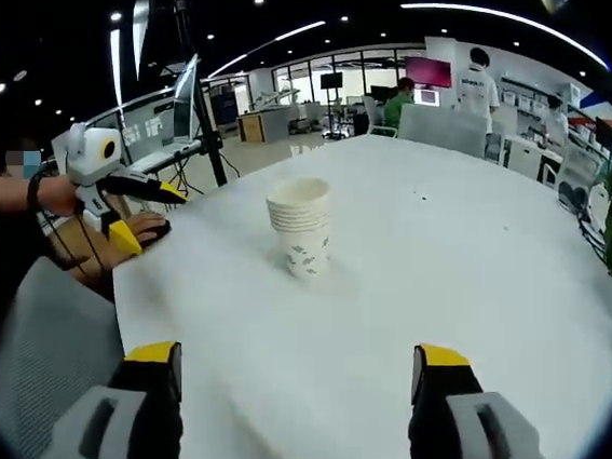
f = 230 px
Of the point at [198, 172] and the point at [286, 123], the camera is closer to the point at [198, 172].
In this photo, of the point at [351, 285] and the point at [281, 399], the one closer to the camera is the point at [281, 399].
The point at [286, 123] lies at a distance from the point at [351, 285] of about 4.81 m.
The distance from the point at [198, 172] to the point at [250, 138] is 1.68 m.
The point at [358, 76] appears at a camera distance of 4.12 m.
